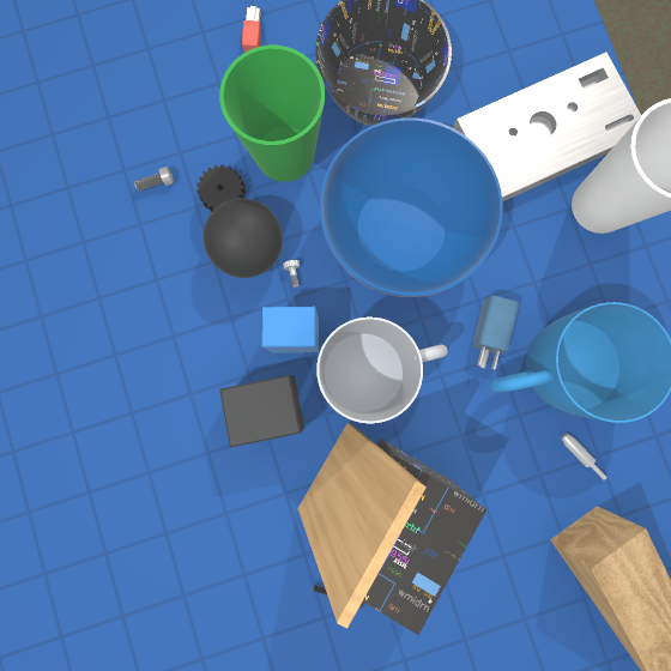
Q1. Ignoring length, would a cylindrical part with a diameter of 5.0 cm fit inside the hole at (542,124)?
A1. No

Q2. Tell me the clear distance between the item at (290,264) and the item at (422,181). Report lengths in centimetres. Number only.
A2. 4.0

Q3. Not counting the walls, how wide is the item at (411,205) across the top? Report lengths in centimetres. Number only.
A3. 14.1

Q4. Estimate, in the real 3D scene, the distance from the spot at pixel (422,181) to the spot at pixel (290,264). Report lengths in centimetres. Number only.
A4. 14.2

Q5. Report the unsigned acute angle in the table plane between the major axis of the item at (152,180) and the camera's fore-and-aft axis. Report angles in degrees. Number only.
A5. 71

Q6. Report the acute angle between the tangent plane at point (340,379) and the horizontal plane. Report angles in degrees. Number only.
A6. 0

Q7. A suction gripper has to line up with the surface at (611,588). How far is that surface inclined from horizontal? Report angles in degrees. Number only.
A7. 23

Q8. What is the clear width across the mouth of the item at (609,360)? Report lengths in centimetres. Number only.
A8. 8.8

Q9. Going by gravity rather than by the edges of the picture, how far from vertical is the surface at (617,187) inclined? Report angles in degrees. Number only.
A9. 6

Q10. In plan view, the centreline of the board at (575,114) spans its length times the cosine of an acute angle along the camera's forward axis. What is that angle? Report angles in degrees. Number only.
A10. 65

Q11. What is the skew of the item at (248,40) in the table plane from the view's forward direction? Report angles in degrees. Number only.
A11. 4

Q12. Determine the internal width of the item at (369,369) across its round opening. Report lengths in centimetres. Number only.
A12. 7.4

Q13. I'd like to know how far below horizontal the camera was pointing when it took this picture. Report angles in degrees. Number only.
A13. 84

